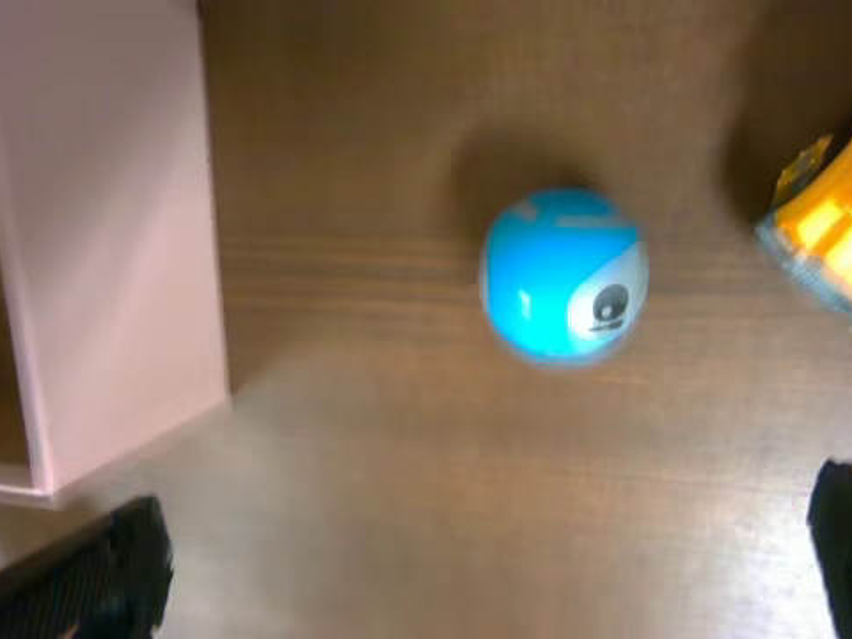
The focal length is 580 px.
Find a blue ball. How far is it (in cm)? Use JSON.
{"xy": [563, 272], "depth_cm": 18.1}
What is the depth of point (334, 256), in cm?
26.0
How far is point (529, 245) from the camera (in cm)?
18.7
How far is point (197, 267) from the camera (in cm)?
25.9
